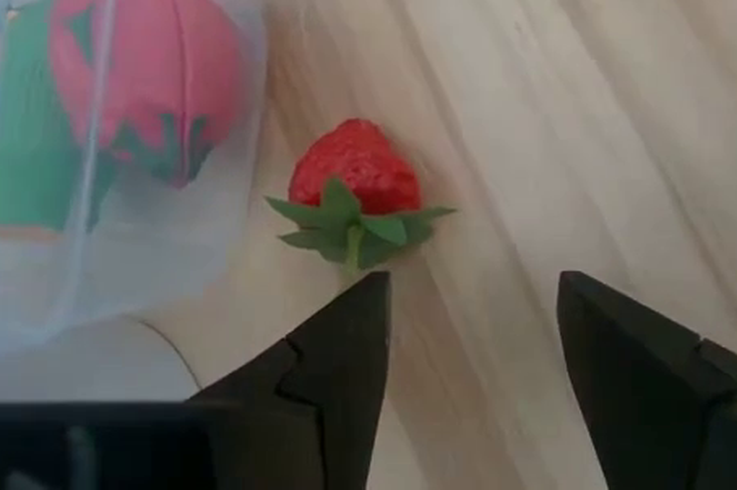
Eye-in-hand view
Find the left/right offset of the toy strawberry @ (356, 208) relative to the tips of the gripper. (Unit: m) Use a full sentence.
Laterally, the toy strawberry @ (356, 208) lies away from the gripper tips by 0.028 metres to the left.
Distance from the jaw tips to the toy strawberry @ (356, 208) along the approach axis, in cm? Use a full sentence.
The approach-axis offset between the TCP and the toy strawberry @ (356, 208) is 2.0 centimetres.
